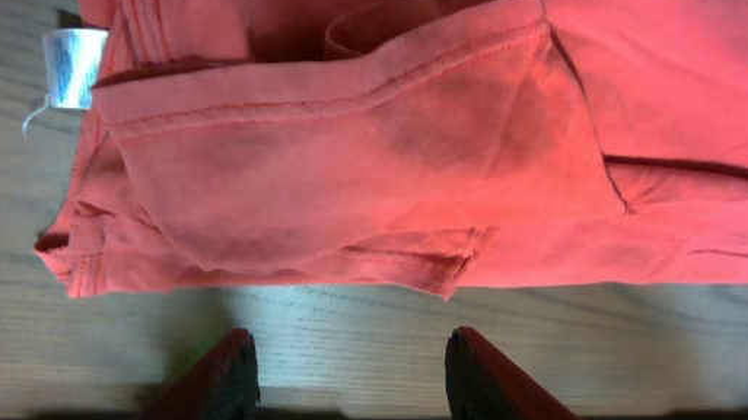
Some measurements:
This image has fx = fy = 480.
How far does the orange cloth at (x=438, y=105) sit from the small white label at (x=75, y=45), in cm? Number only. 13.8
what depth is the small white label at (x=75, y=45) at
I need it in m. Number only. 0.174
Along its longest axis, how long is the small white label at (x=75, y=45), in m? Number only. 0.031
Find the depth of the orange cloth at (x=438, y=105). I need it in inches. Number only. 7.3
